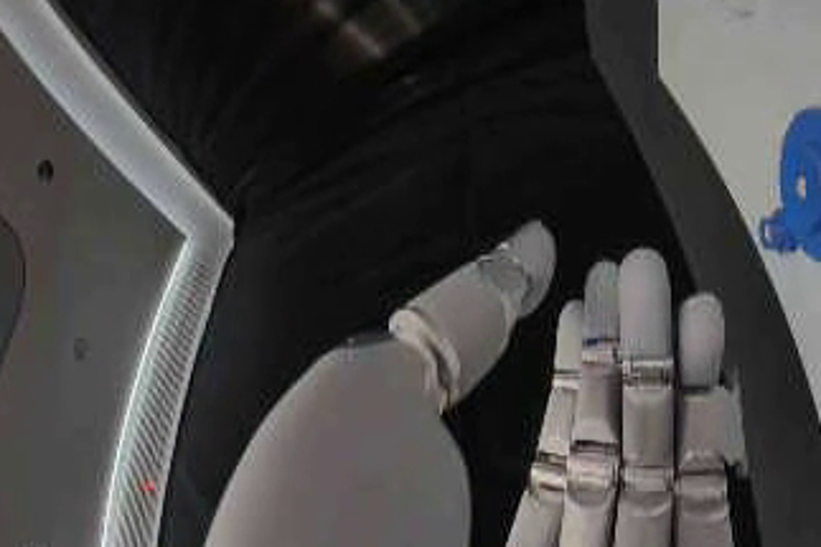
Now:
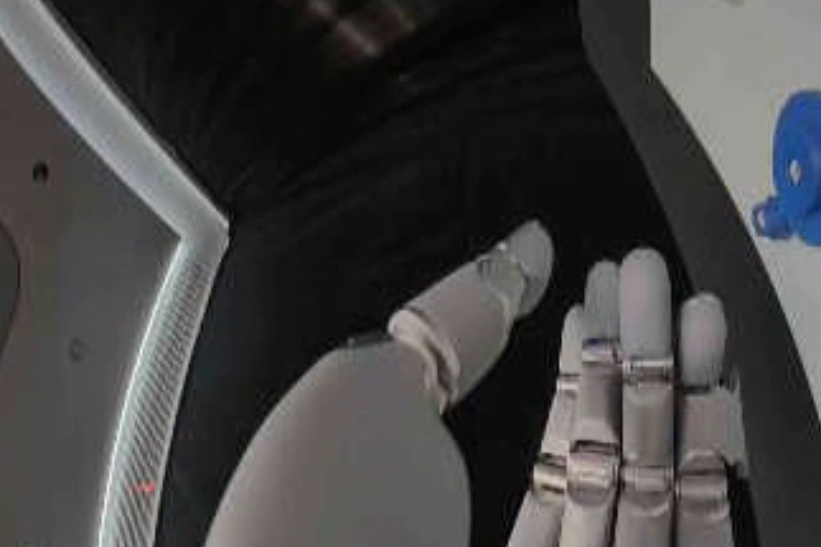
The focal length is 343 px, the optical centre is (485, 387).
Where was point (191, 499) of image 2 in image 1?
[194, 498]
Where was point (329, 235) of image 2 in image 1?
[333, 235]
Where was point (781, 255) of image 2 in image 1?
[785, 266]
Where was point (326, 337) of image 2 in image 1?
[328, 336]
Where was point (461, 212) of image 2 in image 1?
[465, 214]
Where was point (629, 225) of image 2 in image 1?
[631, 227]
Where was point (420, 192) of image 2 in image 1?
[424, 193]
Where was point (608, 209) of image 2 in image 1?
[612, 212]
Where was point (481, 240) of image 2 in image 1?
[484, 240]
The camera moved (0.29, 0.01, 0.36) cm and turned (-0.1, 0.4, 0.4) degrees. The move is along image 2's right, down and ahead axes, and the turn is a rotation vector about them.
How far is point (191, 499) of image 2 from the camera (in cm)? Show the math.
In image 1: (194, 498)
Lens distortion: too large to triangulate
Depth by eye ~ 93.0 cm
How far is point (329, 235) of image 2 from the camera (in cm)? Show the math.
In image 1: (333, 235)
Lens distortion: too large to triangulate
Depth by eye ~ 100.9 cm
